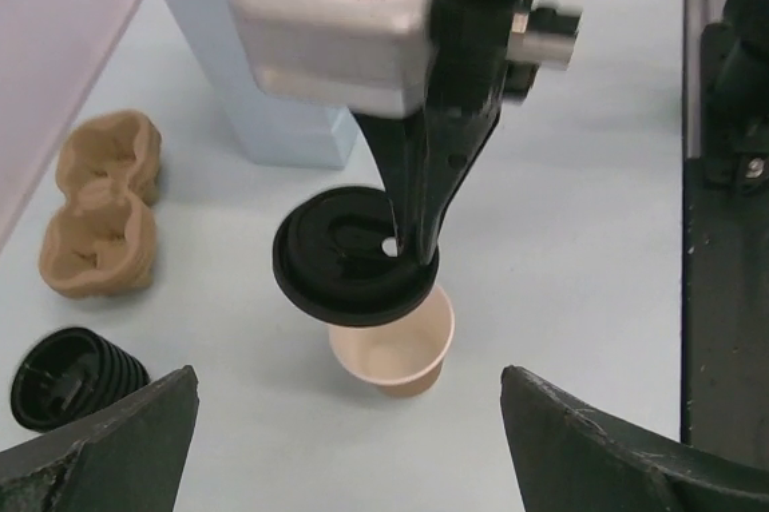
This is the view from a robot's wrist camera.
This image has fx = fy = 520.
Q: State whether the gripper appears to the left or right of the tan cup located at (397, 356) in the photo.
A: Left
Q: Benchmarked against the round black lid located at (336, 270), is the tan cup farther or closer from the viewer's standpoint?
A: Farther
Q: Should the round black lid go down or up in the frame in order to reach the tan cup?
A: Down
